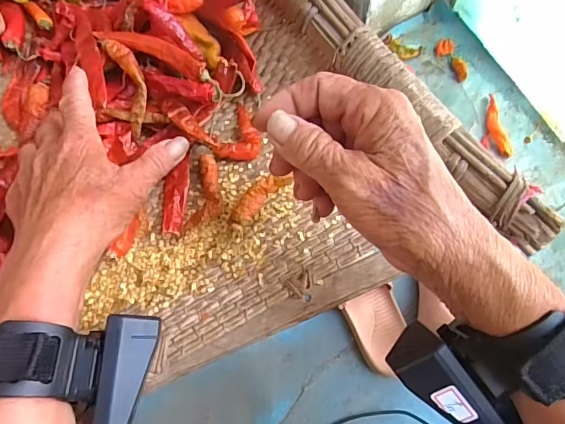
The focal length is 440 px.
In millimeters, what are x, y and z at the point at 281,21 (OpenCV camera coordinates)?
(-1, -162, 372)

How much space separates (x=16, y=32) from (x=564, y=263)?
0.845 m

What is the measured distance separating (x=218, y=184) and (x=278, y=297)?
0.348 ft

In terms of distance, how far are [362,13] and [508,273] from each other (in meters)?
0.767

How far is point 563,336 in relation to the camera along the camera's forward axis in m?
0.181

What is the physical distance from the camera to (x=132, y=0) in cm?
34.0

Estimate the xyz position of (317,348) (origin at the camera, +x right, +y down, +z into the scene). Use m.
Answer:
(0.056, 0.211, 0.679)

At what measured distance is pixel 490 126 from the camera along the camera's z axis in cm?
82.6

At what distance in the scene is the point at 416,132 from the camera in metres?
0.198

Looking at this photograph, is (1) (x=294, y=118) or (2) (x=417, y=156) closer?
(2) (x=417, y=156)

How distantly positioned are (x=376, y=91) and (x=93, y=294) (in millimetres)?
249

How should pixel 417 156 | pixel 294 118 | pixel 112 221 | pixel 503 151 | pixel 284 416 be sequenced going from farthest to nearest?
pixel 503 151 > pixel 284 416 > pixel 112 221 > pixel 294 118 > pixel 417 156

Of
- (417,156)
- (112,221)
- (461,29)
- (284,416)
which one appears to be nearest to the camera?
(417,156)

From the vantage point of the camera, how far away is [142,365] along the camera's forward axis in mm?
259

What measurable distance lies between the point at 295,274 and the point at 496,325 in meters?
0.146

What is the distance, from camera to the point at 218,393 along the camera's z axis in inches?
26.36

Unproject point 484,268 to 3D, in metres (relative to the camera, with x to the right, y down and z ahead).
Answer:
(0.087, 0.024, 0.185)

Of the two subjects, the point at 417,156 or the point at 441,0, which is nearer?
the point at 417,156

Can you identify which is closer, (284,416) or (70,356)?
(70,356)

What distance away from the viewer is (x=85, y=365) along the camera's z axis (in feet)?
0.816

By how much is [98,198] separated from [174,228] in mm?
76

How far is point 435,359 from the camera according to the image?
211mm

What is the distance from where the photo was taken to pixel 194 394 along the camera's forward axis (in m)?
0.668
